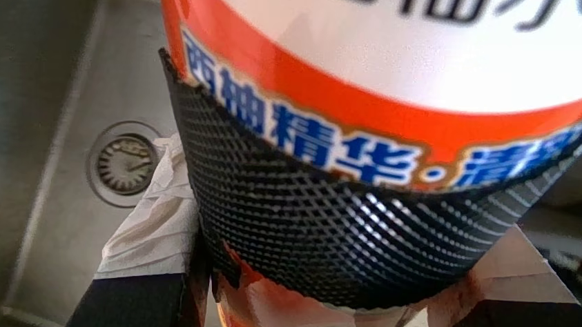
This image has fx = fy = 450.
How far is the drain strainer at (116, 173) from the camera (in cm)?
60.9
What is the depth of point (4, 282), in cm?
59.3
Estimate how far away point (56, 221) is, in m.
0.605
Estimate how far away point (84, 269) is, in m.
0.597
